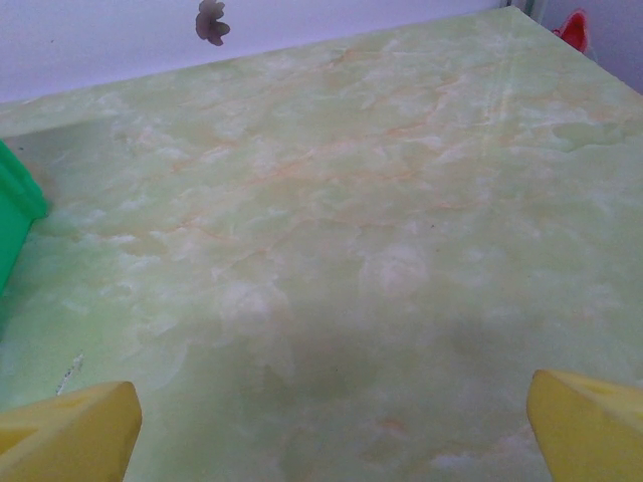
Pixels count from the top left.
the green container at [23, 205] L-R distance from jaws (mm; count left as positive): 183
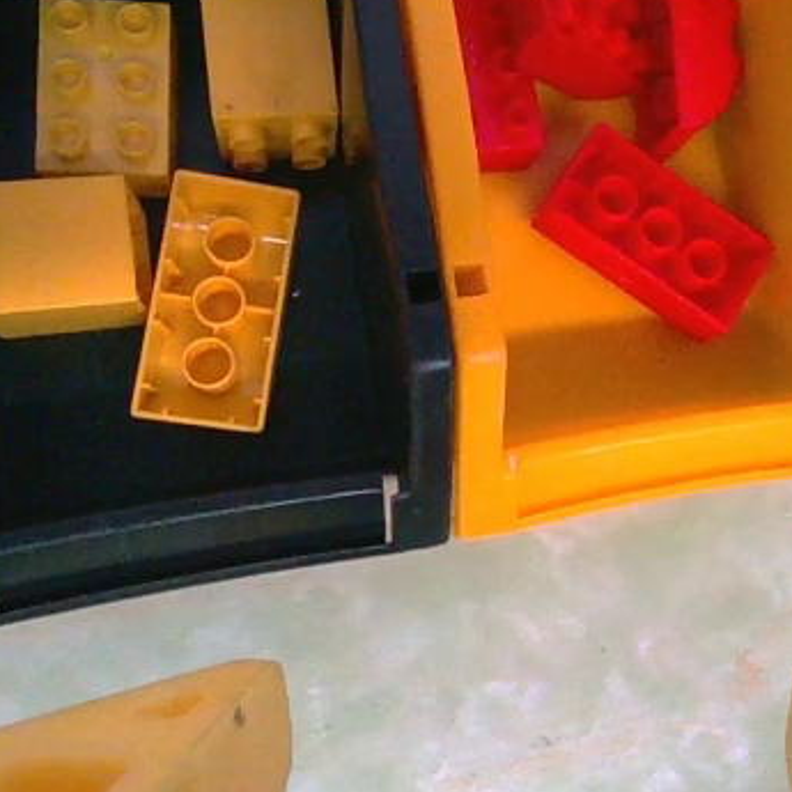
the orange bin at [570, 347] L-R distance from jaws (mm; positive means left): -8
